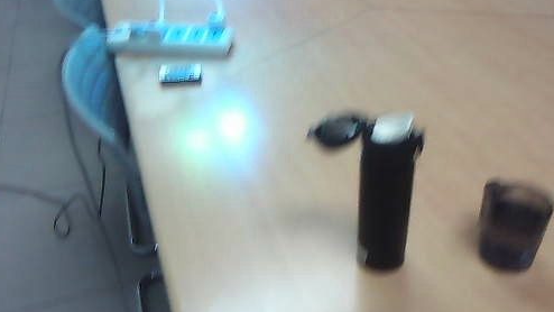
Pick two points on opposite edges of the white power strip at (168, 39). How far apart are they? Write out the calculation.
Physical span ≈ 27.9 cm
Edge pixels: (106, 37), (231, 41)
Span in the image = sqrt((231 - 106)^2 + (41 - 37)^2) = 125 px
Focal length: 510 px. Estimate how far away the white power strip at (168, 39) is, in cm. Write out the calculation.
Distance = focal length * physical span / span in the image = 510 * 27.9 / 125 = 113.8 cm
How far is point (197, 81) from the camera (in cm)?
108.5
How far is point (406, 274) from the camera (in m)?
0.66
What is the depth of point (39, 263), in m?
1.72
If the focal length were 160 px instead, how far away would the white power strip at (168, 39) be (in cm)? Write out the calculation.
Distance = focal length * physical span / span in the image = 160 * 27.9 / 125 = 35.7 cm
